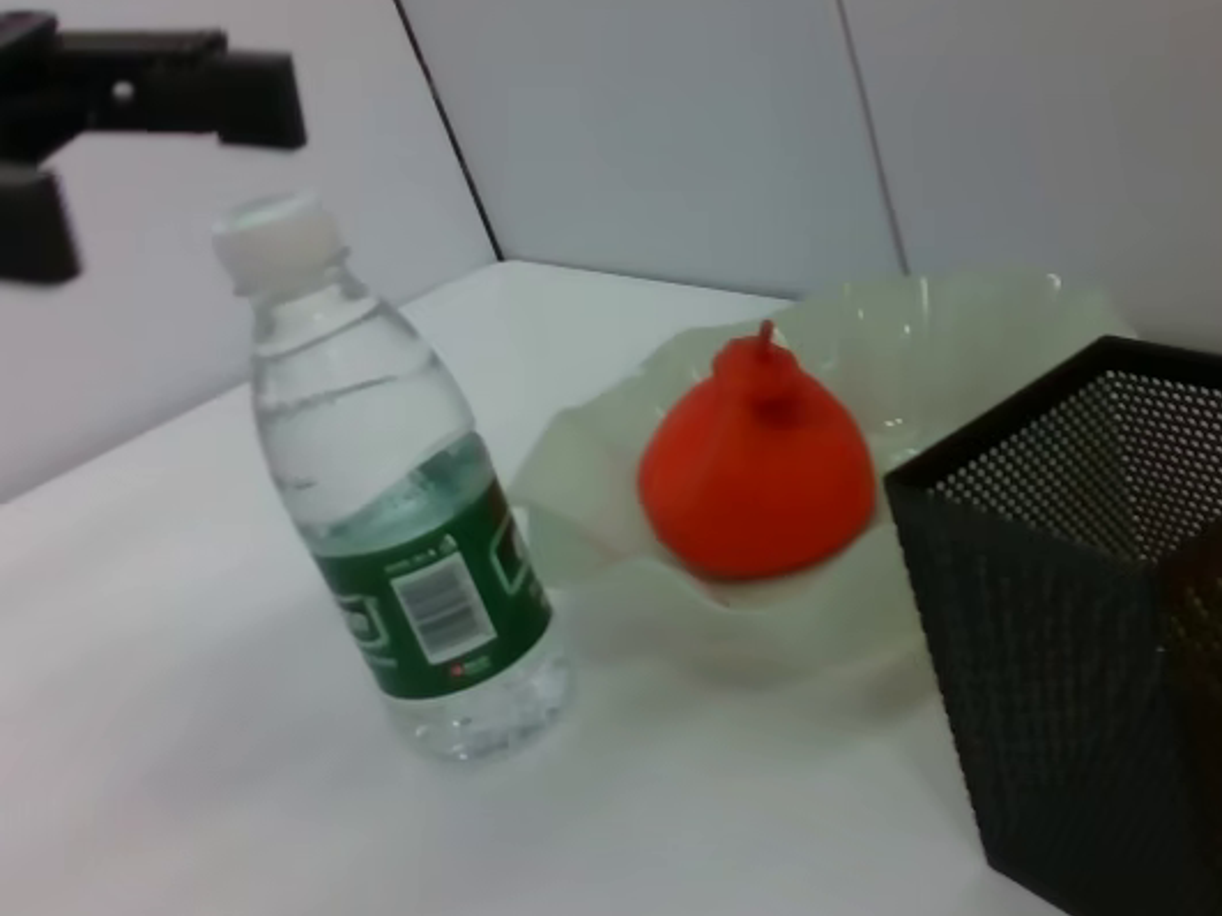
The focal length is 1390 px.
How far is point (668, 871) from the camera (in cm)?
37.3
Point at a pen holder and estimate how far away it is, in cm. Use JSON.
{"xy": [1082, 629], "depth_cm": 25.9}
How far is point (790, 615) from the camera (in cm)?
44.0
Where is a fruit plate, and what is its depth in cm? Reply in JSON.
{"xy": [917, 355], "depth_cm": 54.3}
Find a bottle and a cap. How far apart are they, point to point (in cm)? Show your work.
Bottle: at (364, 424), depth ≈ 39.5 cm
Cap: at (272, 240), depth ≈ 37.7 cm
Offset in the image plane ≈ 5.2 cm
Depth offset = 39.5 - 37.7 = 1.8 cm
Total distance = √(offset in the image plane² + depth offset²) = √(5.2² + 1.8²) = 5.5 cm
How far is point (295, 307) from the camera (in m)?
0.39
